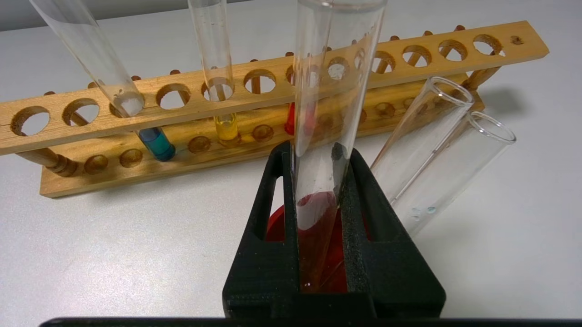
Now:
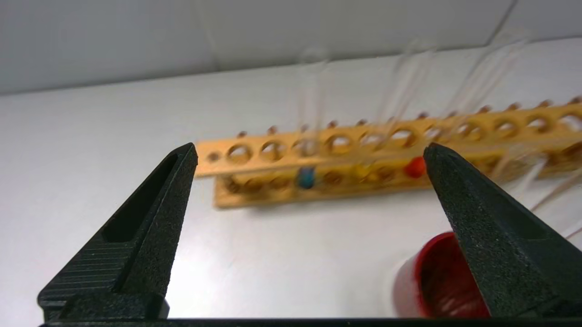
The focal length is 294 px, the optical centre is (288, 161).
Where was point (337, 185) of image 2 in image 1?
[204, 152]
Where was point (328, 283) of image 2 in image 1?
[194, 271]
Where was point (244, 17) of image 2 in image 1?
out of view
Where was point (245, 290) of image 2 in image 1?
[86, 297]
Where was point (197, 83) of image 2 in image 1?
[29, 39]
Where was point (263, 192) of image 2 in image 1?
[111, 170]
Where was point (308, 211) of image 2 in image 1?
[171, 188]
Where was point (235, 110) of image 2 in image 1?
[82, 70]
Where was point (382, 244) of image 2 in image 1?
hidden
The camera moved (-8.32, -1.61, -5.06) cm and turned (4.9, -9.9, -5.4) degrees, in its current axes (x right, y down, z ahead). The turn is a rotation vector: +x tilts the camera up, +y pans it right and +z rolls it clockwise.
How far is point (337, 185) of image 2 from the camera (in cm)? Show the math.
In image 1: (204, 152)
Lens distortion: small
Corrected for the turn = (204, 152) rotated by (-4.9, 9.9, 5.4) degrees = (257, 172)
Disparity in x = 257 - 337 = -80 px
Pixels from centre = 257 - 288 = -31 px
Depth = (focal length * move right - pixels from centre * move ahead) / disparity = (294 * (-8.32) - (-31) * (-5.06)) / (-80) = (-2446.08 - 156.86) / (-80) = -2602.94 / (-80) = 32.5 cm
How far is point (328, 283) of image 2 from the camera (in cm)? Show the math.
In image 1: (194, 271)
Lens distortion: small
Corrected for the turn = (194, 271) rotated by (-4.9, 9.9, 5.4) degrees = (234, 288)
Disparity in x = 234 - 328 = -94 px
Pixels from centre = 234 - 288 = -54 px
Depth = (focal length * move right - pixels from centre * move ahead) / disparity = (294 * (-8.32) - (-54) * (-5.06)) / (-94) = (-2446.08 - 273.24) / (-94) = -2719.32 / (-94) = 28.9 cm
